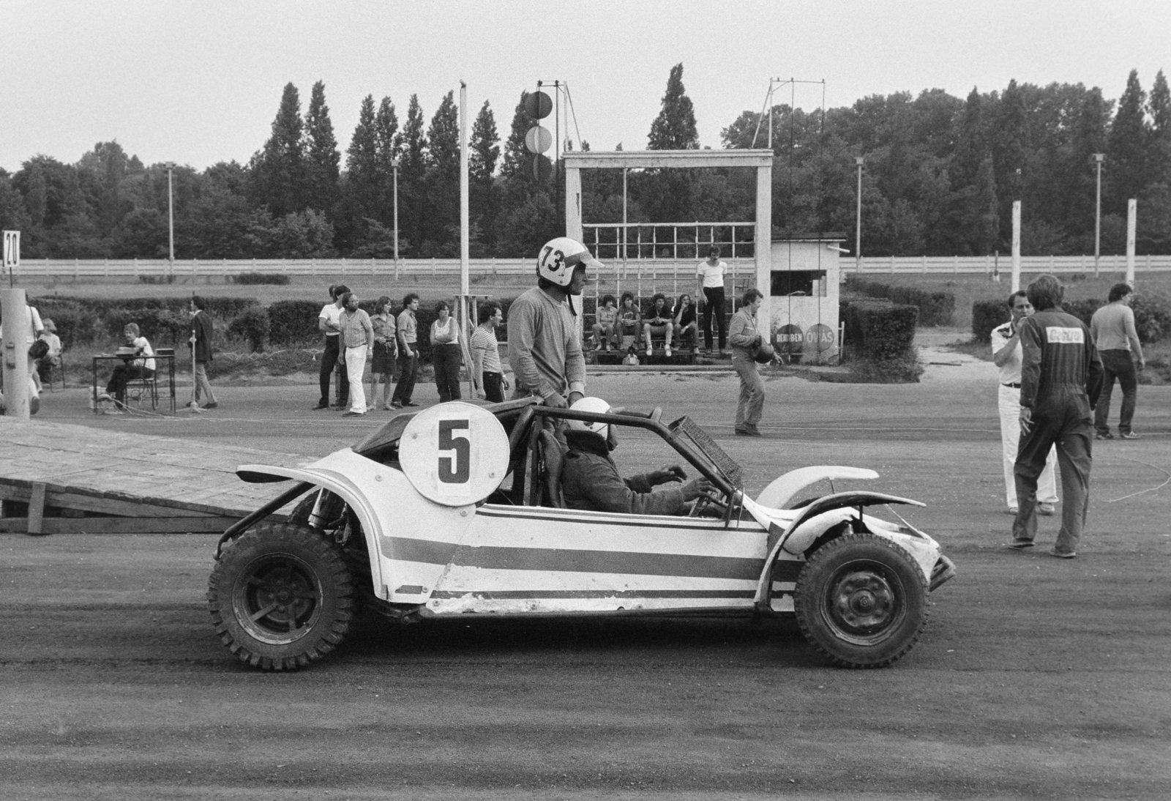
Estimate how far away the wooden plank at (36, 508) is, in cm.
951.6
